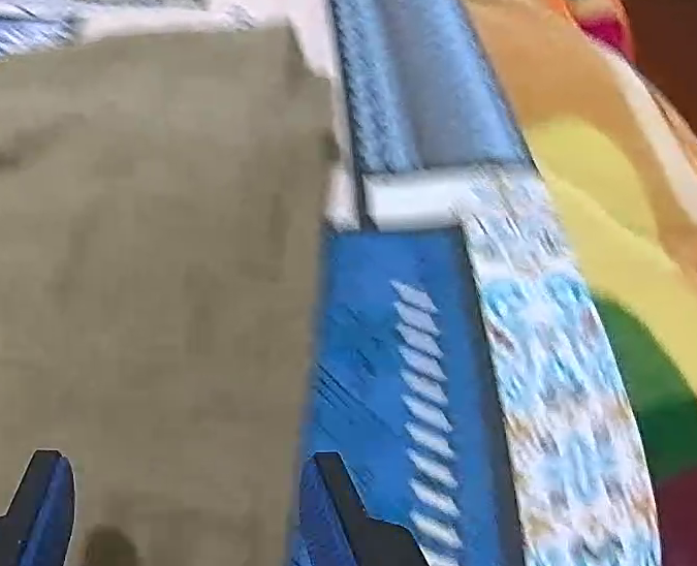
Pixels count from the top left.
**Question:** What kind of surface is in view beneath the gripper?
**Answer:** It is a surface covered with layers of patterned and plain fabric.

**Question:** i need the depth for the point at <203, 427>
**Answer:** 17.1 centimetres.

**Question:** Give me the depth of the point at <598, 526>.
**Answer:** 16.4 centimetres.

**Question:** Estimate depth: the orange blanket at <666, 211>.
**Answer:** 29.3 centimetres.

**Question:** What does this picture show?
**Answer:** A close, slightly blurry view from above shows a plain olive-tan cloth beside blue and white patterned fabric and a multicoloured fabric, with two dark gripper fingers at the bottom edge.

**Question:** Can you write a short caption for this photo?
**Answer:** A gripper reaches over a plain olive-tan cloth lying among colourful patterned fabrics.

